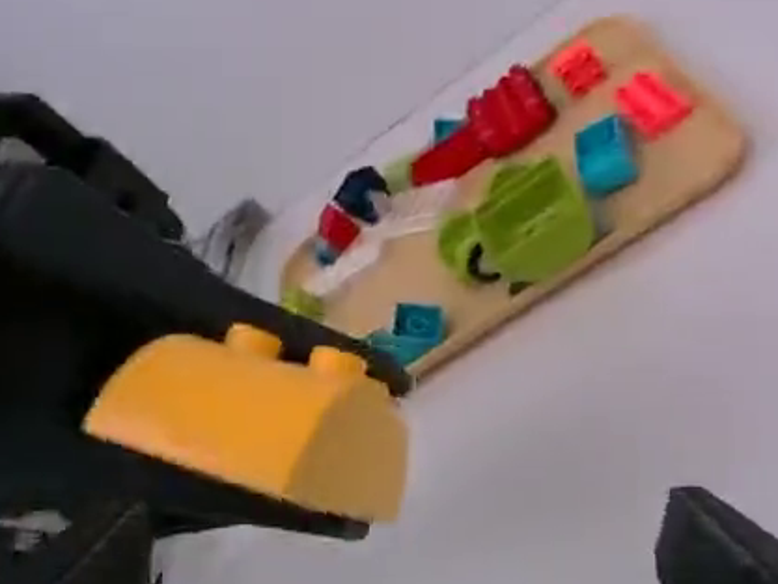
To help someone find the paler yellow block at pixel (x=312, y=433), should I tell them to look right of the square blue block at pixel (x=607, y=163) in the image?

no

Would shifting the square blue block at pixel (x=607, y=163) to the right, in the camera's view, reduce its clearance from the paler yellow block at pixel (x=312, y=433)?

no

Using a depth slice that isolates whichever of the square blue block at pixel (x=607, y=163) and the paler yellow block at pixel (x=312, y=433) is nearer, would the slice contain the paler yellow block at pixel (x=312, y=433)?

yes

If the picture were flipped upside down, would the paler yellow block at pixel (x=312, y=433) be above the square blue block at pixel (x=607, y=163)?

yes

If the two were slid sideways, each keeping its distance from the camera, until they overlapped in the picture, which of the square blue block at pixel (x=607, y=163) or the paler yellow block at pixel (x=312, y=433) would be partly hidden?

the square blue block

